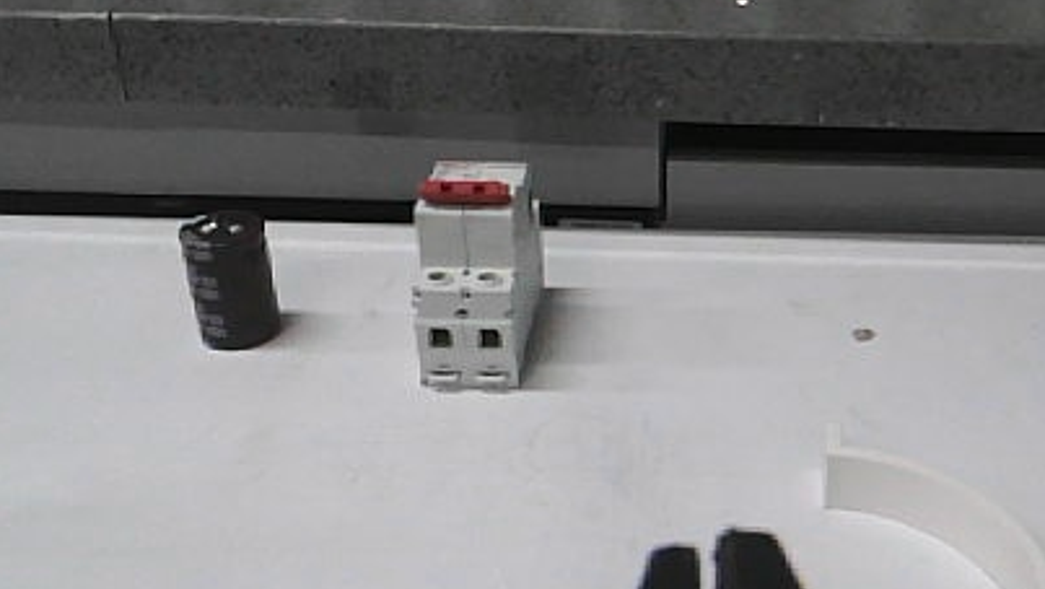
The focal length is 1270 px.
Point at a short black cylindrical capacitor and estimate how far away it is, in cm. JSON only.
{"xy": [229, 265], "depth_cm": 47.4}
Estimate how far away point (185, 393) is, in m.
0.466
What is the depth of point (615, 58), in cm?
53.8
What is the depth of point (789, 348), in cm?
49.7
